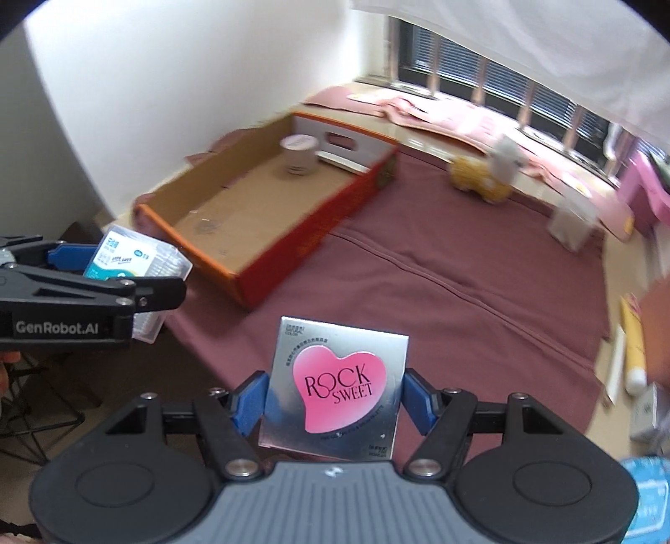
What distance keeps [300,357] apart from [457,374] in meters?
0.224

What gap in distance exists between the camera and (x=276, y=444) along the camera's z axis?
129 mm

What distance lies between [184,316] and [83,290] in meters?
0.253

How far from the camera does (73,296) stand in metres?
0.095

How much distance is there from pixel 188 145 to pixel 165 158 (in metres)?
0.058

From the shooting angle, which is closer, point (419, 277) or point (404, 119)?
point (419, 277)

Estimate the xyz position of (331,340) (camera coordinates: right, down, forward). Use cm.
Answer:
(-0.1, 1.7, 14.1)

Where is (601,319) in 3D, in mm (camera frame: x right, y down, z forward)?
(375, 22, 319)

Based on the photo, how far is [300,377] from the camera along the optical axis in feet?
0.444

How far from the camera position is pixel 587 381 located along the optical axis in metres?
0.277

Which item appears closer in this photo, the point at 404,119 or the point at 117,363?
the point at 404,119

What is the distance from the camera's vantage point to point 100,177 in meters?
0.409

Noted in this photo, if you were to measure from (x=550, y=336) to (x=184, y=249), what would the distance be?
0.448 meters

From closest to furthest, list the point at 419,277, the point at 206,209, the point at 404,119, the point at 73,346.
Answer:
1. the point at 73,346
2. the point at 419,277
3. the point at 206,209
4. the point at 404,119

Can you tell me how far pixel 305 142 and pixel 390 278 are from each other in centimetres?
27.8

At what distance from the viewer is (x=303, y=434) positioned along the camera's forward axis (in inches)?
5.07

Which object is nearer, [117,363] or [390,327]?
[390,327]

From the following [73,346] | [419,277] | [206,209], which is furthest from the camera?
[206,209]

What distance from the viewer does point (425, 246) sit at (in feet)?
1.289

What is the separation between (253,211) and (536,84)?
0.706 metres

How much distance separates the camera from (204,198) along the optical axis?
45.3 cm

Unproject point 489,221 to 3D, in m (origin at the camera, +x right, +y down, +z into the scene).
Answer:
(0.233, -0.124, 0.419)

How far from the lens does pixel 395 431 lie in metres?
0.129
